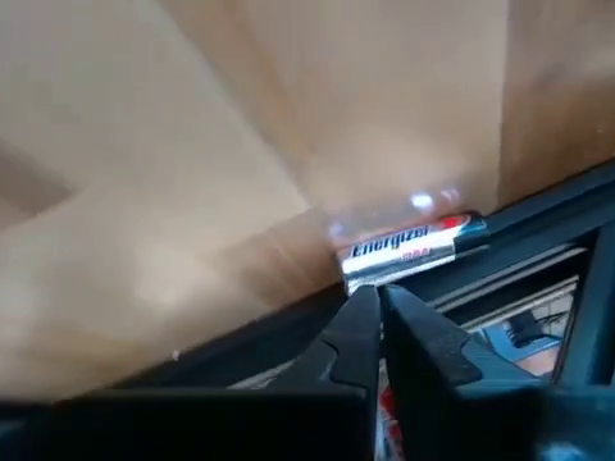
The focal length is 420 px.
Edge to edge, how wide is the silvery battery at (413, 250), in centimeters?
1.4 cm
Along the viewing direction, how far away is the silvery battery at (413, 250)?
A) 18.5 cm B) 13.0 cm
B)
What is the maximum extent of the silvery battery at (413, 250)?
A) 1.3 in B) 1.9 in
B)
